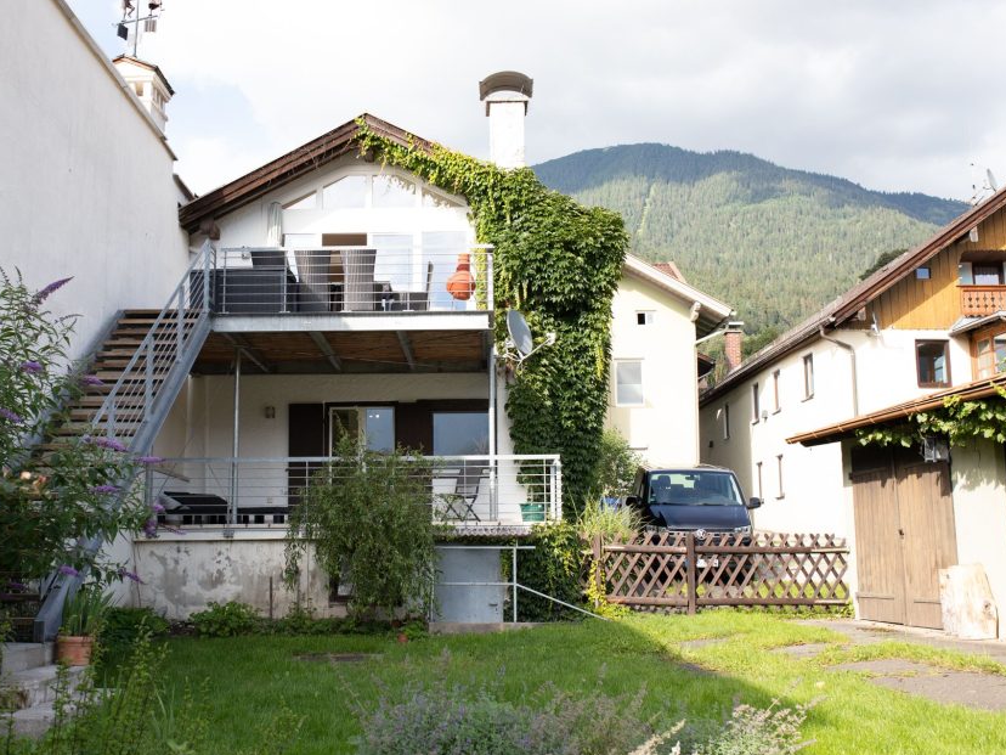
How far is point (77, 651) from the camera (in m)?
8.555
